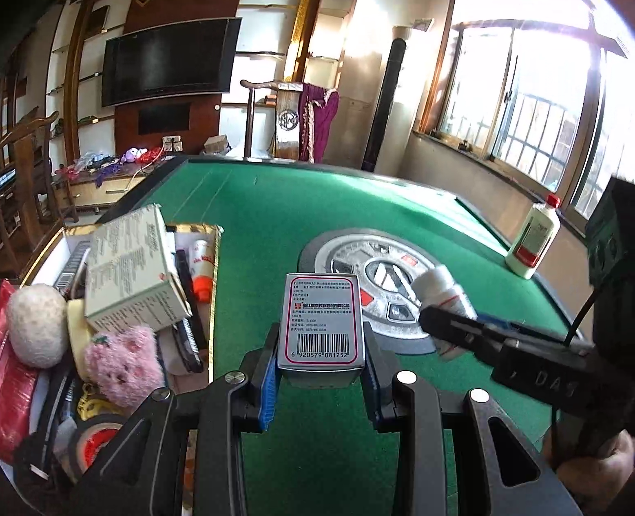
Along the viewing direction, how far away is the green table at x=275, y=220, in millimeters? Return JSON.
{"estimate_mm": 374}
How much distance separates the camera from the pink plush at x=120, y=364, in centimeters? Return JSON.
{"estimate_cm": 10.0}
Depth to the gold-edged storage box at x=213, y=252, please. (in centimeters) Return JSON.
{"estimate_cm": 23.3}
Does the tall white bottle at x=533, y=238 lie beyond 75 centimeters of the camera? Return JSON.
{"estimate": false}
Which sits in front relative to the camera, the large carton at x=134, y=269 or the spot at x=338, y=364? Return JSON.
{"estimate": "spot at x=338, y=364"}
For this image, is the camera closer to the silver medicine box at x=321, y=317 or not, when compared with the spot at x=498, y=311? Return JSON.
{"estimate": true}
